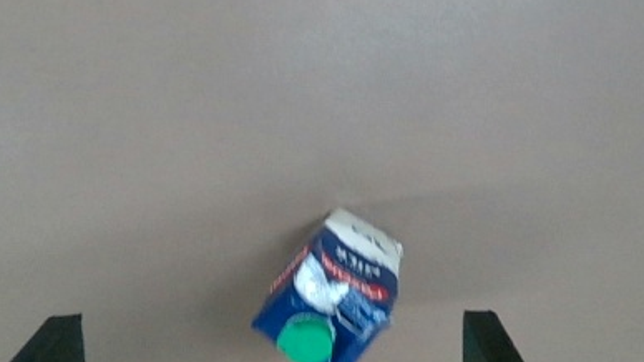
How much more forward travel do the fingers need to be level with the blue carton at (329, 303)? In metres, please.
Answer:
about 0.233 m
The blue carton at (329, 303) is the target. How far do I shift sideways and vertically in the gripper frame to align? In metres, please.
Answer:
0.021 m to the right, then 0.104 m down
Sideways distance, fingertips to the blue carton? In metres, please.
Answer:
0.021 m to the right
